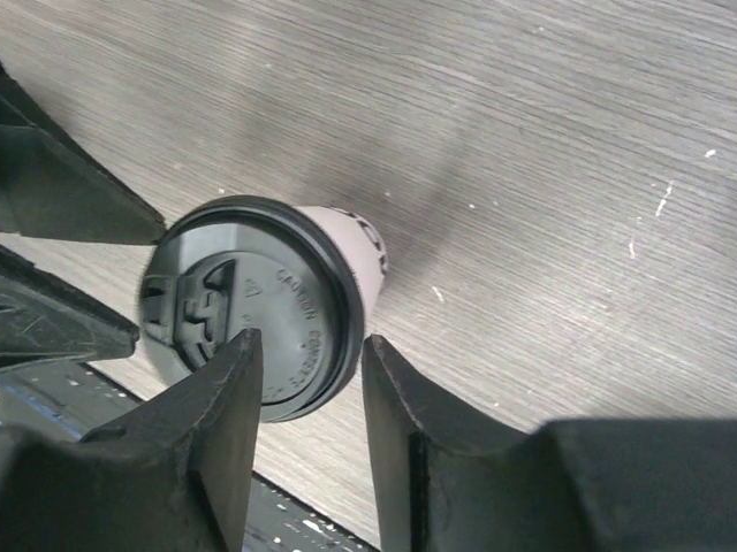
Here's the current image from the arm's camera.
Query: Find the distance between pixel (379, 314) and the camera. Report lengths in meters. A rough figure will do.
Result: 0.29 meters
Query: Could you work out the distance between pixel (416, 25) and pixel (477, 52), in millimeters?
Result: 33 millimeters
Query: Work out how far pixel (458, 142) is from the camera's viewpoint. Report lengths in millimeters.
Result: 260 millimeters
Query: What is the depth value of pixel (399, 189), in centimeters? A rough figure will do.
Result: 27 centimeters
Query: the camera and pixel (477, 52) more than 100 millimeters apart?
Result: Yes
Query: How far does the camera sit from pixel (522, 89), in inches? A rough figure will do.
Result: 10 inches
